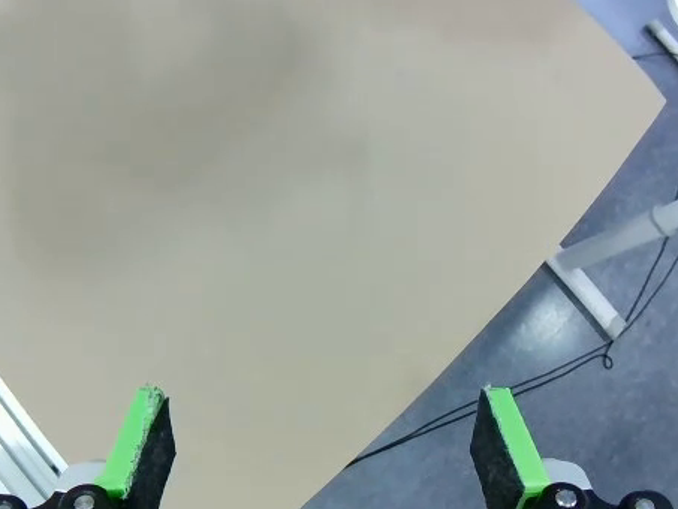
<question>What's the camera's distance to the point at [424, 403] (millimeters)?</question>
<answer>1245 mm</answer>
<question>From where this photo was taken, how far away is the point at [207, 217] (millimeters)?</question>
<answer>384 mm</answer>
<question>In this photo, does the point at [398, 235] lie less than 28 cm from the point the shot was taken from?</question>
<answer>no</answer>
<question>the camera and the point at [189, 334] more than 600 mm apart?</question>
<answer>no</answer>
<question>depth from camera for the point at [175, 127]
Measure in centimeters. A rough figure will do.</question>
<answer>40 cm</answer>
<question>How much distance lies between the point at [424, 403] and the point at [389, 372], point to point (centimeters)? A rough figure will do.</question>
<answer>92 cm</answer>
